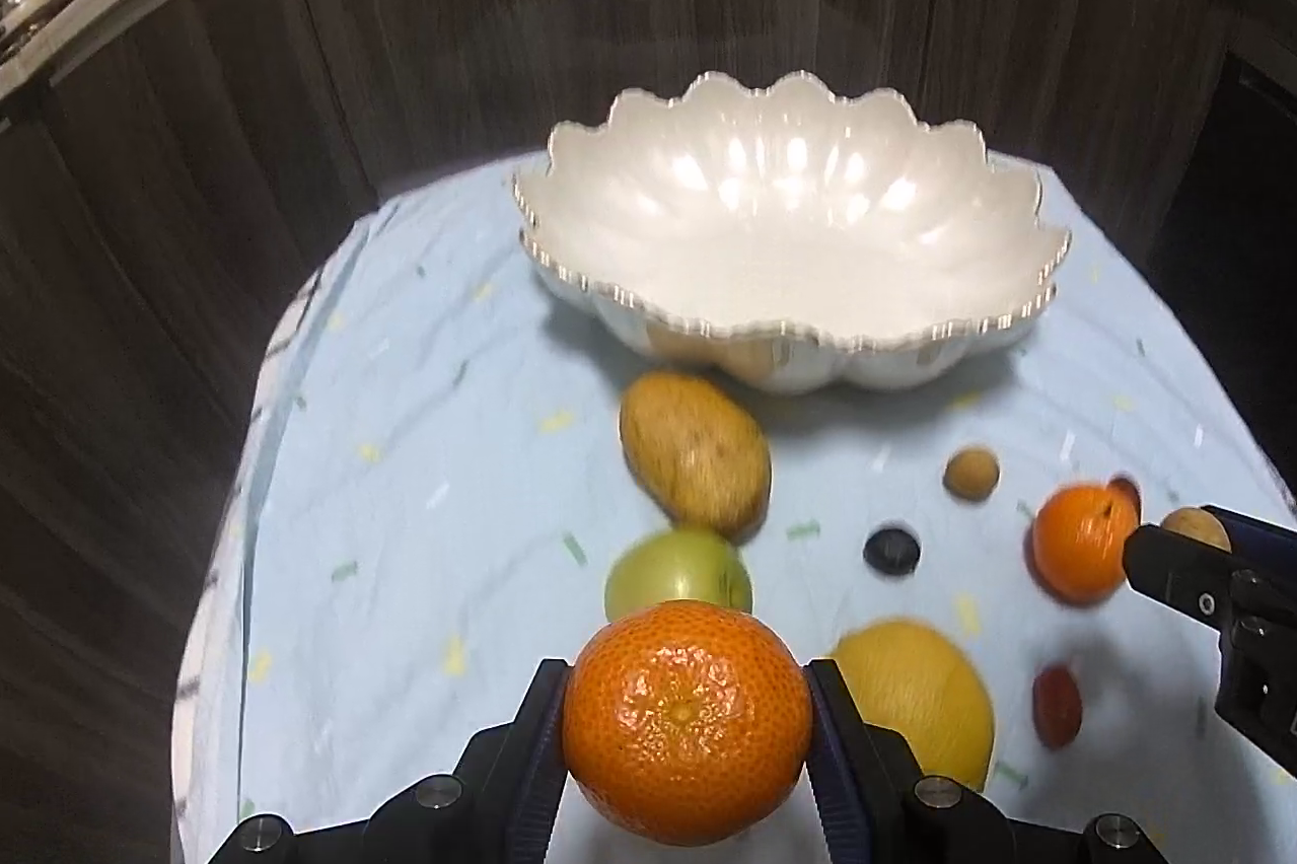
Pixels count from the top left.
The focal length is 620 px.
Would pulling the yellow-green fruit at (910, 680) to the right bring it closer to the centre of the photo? No
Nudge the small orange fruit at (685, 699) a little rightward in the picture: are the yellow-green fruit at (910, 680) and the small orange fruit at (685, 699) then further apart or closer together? Closer together
